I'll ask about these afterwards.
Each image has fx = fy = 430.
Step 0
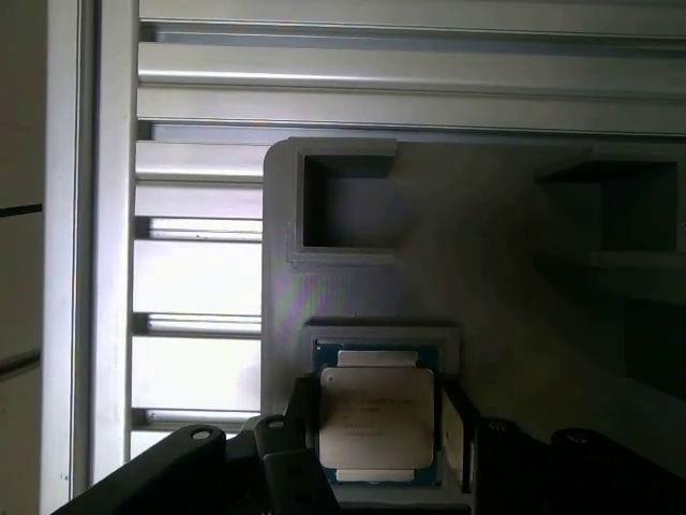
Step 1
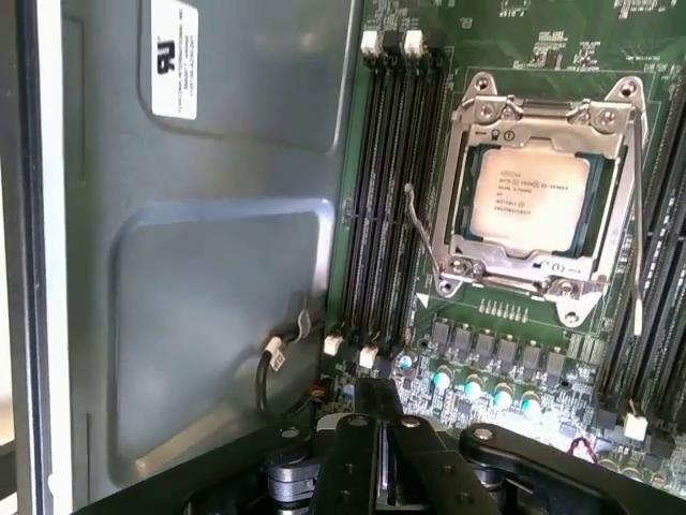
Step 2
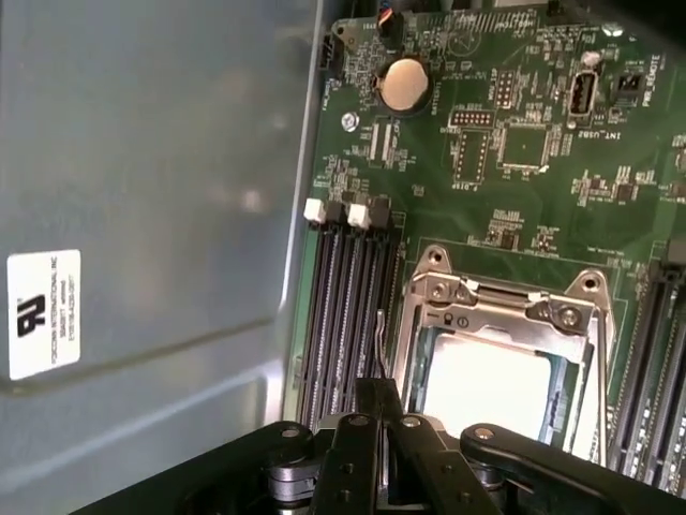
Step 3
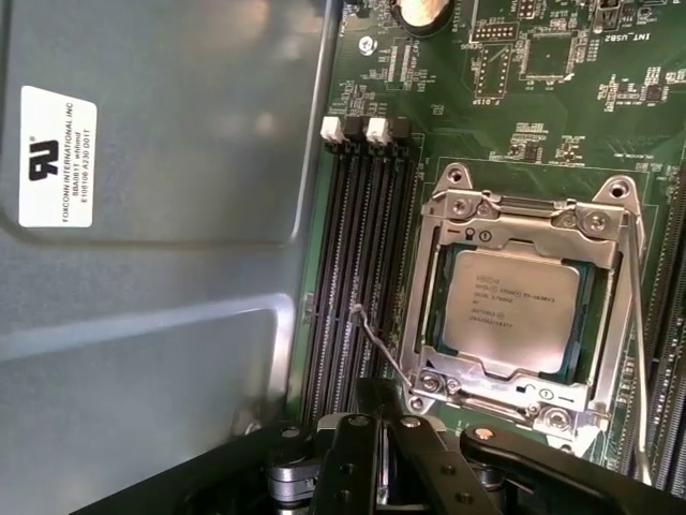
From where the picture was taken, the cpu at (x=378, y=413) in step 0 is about 0.154 m away.
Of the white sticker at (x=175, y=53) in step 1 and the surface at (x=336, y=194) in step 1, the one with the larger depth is the surface at (x=336, y=194) in step 1.
